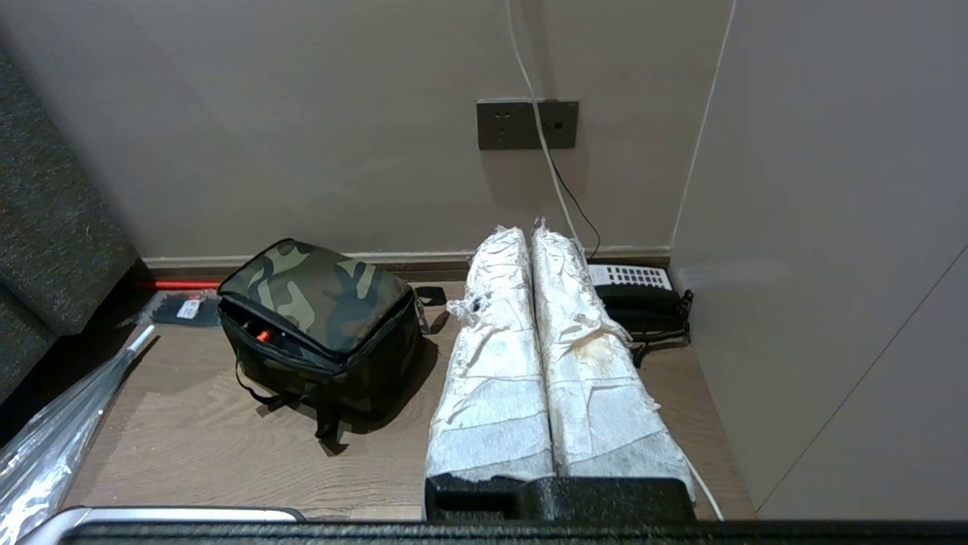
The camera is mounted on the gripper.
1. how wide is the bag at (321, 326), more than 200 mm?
yes
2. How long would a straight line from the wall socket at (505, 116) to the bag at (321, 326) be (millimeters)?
about 464 mm
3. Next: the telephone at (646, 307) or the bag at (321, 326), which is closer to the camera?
the bag
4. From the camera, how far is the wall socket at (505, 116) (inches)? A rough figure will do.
about 33 in
